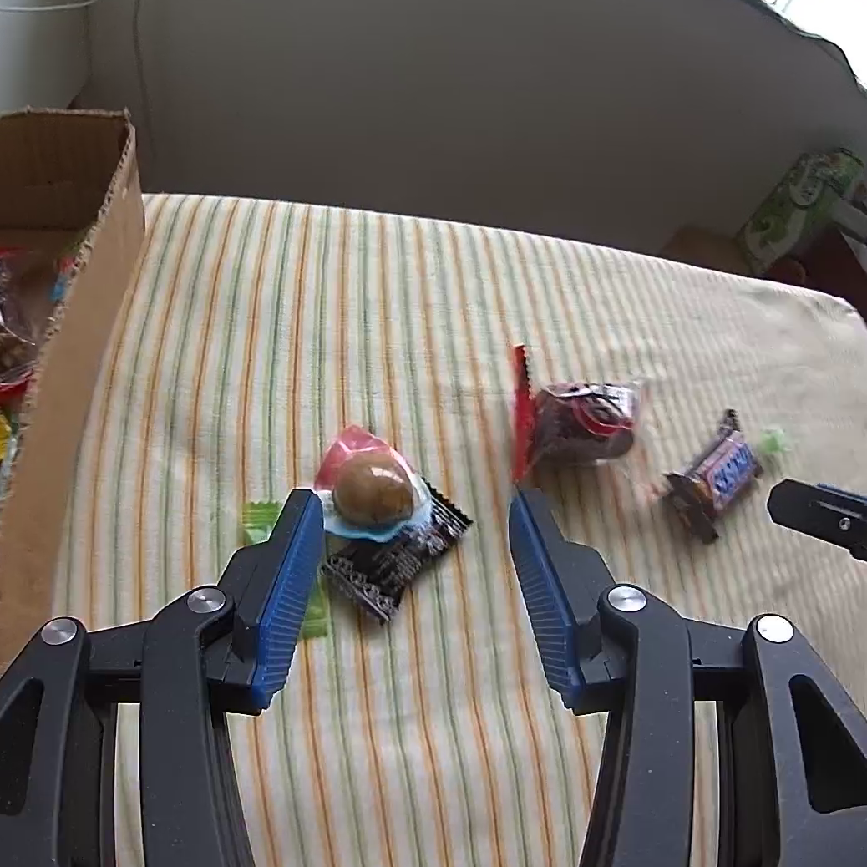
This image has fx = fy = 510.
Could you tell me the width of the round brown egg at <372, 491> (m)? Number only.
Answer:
0.026
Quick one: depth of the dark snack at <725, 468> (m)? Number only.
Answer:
0.207
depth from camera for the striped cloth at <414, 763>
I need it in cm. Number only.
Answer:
13.3
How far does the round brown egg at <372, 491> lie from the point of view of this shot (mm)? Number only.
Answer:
162
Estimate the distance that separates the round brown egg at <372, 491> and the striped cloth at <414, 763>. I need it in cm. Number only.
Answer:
9.6
